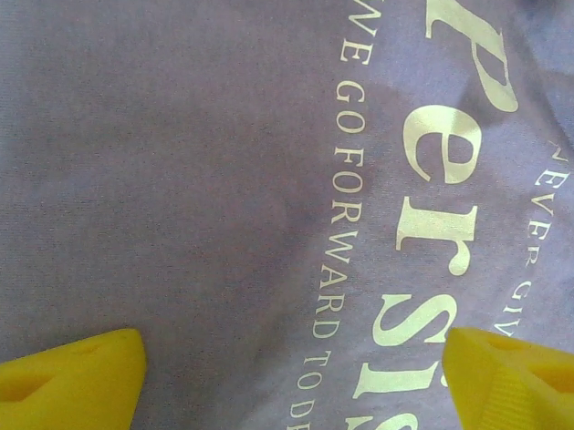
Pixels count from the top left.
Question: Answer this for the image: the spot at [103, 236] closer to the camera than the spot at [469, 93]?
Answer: yes

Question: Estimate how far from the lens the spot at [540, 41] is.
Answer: 4.9 in

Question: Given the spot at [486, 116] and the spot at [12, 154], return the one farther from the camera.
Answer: the spot at [486, 116]

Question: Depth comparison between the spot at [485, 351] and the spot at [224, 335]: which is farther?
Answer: the spot at [224, 335]

